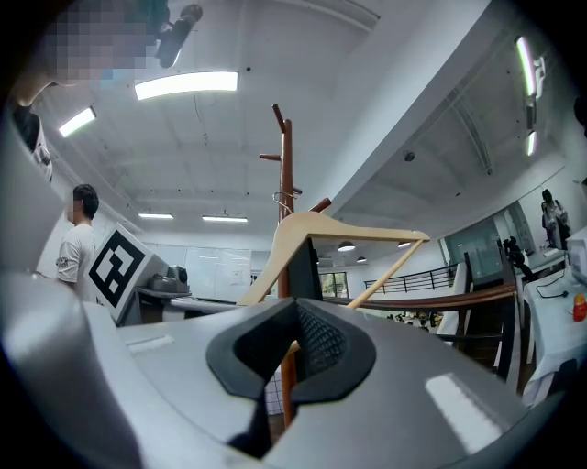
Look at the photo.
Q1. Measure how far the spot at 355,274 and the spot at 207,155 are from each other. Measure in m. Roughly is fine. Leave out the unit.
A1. 7.6

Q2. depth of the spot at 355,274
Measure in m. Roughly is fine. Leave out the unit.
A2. 6.8

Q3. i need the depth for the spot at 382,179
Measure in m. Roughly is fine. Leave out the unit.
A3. 2.9

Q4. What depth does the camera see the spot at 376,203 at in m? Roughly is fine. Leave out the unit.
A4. 3.8

